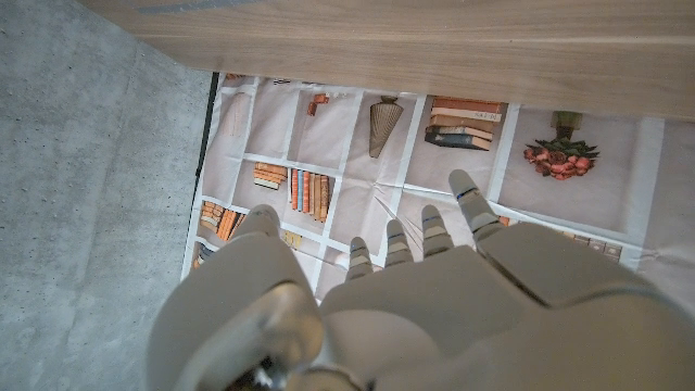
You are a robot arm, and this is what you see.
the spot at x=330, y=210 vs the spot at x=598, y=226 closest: The spot at x=598, y=226.
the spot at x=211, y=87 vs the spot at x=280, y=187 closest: The spot at x=280, y=187.
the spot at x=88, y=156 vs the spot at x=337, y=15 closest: The spot at x=337, y=15.
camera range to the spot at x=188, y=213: 963 mm.
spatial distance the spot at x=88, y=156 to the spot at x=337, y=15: 818 mm.
